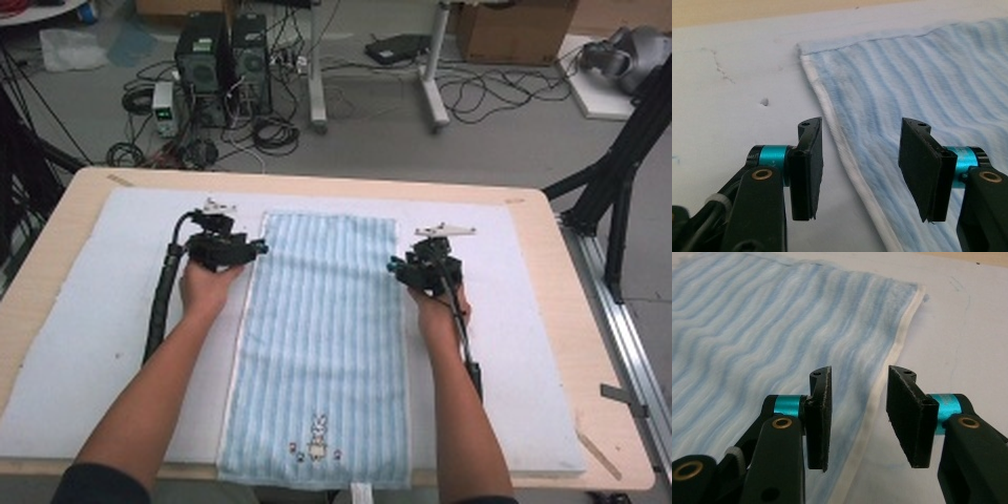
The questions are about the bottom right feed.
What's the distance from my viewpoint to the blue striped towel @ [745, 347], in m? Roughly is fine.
0.17
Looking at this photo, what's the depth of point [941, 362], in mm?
151
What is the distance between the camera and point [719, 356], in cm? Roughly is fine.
17
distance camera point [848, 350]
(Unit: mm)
163
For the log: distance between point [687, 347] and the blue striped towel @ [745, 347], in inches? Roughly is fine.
2
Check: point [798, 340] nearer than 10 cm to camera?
no
